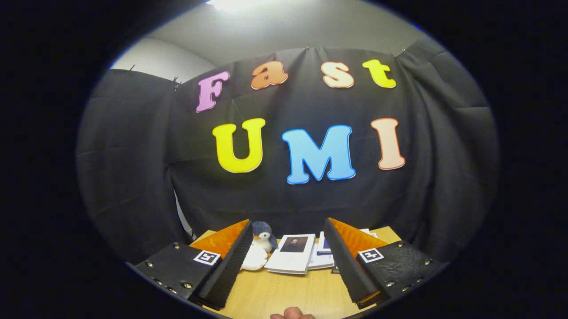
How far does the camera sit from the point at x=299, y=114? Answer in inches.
about 27.9 in
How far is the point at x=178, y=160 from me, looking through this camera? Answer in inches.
about 35.4 in
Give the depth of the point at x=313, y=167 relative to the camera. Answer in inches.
about 28.0 in
